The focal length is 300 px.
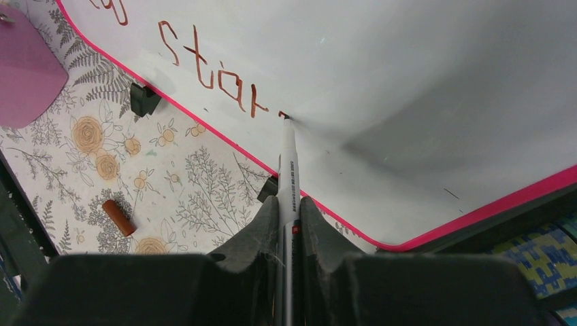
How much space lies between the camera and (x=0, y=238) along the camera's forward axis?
351 mm

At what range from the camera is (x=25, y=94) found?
0.962 feet

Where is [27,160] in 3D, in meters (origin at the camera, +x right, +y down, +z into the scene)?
(-0.303, -0.007, 0.334)

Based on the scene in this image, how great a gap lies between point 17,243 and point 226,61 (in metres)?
0.36

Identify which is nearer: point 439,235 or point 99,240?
point 439,235

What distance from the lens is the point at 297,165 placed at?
0.485 ft

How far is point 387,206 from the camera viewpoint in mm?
192

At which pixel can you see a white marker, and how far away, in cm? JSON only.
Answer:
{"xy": [288, 170], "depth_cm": 14.3}

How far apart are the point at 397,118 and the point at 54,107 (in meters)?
0.36

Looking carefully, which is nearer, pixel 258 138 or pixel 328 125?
pixel 328 125

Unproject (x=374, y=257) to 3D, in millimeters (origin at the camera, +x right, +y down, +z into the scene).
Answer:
(10, 11, 34)

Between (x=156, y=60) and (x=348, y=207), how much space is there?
0.606ft

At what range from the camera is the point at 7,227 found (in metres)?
0.35

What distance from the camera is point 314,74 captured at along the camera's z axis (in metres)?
0.15

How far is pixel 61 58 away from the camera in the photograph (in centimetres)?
31.4

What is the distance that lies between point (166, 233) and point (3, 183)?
8.68 inches

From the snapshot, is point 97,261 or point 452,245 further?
point 452,245

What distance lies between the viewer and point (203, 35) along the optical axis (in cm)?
17.4
